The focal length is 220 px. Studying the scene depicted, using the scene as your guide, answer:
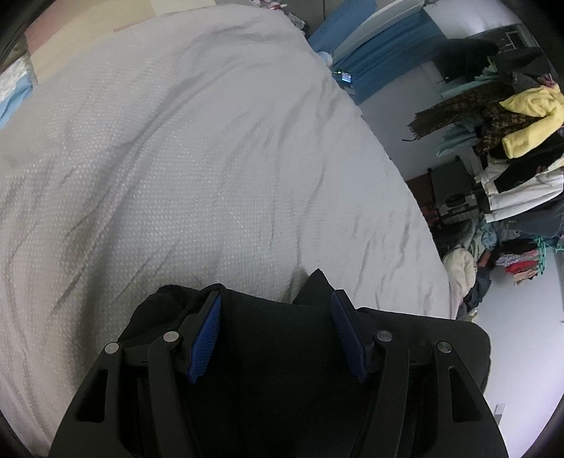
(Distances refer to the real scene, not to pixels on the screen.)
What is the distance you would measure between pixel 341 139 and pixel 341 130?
0.03 meters

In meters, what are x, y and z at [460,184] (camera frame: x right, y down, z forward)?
(1.588, -0.467, 1.358)

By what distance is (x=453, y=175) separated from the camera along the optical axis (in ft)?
4.82

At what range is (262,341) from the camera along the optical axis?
0.376 ft

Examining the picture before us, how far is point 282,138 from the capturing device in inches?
13.55

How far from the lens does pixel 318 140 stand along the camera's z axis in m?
0.41

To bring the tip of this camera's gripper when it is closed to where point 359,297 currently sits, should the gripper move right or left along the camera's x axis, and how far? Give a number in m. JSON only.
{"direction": "right", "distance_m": 0.158}

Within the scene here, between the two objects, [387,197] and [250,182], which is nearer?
[250,182]

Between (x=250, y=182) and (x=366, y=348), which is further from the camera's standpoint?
(x=250, y=182)

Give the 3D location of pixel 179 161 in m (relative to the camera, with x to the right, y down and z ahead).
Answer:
(-0.119, -0.092, 0.232)

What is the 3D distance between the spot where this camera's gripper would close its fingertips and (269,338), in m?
0.03

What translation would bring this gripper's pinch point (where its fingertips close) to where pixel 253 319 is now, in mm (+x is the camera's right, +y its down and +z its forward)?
(-15, 14, -7)

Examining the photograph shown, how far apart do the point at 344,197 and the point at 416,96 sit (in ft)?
6.07

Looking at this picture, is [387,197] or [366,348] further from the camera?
[387,197]

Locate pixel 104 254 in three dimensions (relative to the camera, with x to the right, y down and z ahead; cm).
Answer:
(-16.7, 1.6, 16.0)

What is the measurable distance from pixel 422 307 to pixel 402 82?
1.85 meters

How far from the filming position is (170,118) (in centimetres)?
22.9

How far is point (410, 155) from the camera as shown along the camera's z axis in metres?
1.84

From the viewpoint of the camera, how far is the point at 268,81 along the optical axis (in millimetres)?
357

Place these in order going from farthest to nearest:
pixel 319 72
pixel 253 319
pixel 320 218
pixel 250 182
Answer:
pixel 319 72, pixel 320 218, pixel 250 182, pixel 253 319

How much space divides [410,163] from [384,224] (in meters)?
1.96

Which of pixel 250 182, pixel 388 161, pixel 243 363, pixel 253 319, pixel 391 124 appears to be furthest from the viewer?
pixel 391 124

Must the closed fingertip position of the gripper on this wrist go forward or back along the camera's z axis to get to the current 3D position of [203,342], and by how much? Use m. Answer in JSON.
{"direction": "back", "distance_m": 0.045}

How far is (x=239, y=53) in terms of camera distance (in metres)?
0.32

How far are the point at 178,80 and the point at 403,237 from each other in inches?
25.91

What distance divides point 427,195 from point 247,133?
199.0 cm

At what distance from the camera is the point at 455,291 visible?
0.90m
